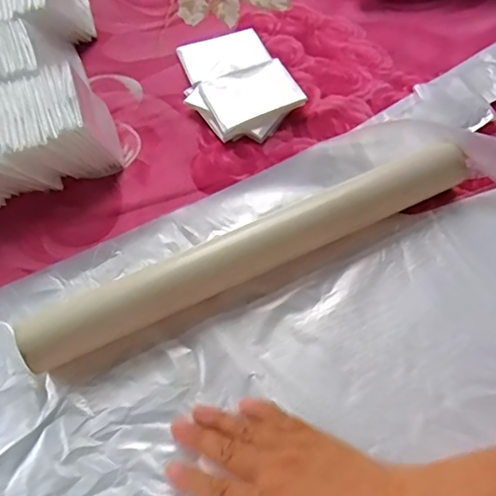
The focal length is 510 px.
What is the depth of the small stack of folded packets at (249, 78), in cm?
49.5
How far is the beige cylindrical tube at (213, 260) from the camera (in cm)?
38.8
